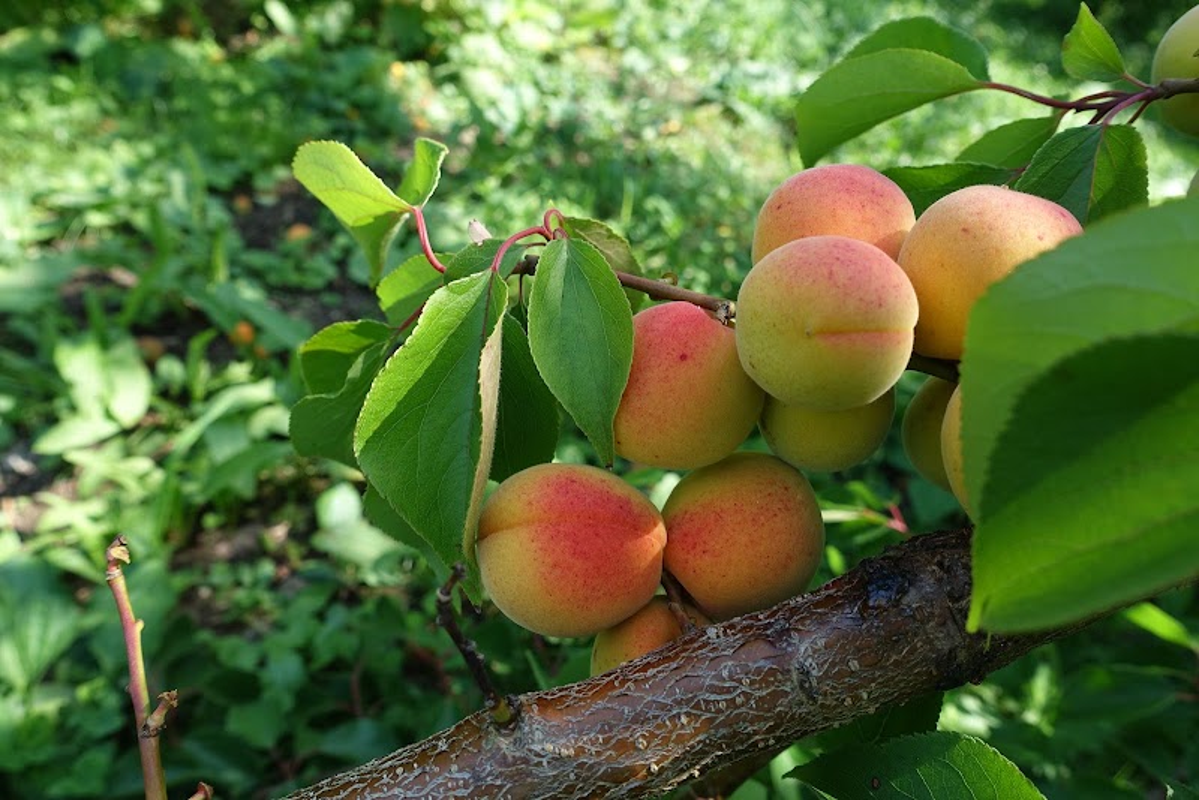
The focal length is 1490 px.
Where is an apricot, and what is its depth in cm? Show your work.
Location: (570, 549)
Endpoints: (478, 538), (661, 561)
Size in the image = sqrt((661 - 478)^2 + (561 - 538)^2) = 184 px
Actual size ≈ 4.6 cm
Distance = focal length * actual size / size in the image = 1490 * 4.6 / 184 = 37.2 cm
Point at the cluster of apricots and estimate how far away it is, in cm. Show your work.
Location: (771, 381)
Endpoints: (532, 628), (1000, 188)
Size in the image = sqrt((1000 - 532)^2 + (628 - 188)^2) = 642 px
Actual size ≈ 16.0 cm
Distance = focal length * actual size / size in the image = 1490 * 16.0 / 642 = 37.1 cm
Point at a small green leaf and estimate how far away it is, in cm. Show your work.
Location: (438, 415)
Endpoints: (423, 535), (459, 280)
Size in the image = sqrt((459 - 423)^2 + (535 - 280)^2) = 258 px
Actual size ≈ 6.3 cm
Distance = focal length * actual size / size in the image = 1490 * 6.3 / 258 = 36.4 cm
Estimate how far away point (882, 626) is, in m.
0.343
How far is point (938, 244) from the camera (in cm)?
34.4
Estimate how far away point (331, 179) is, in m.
0.416
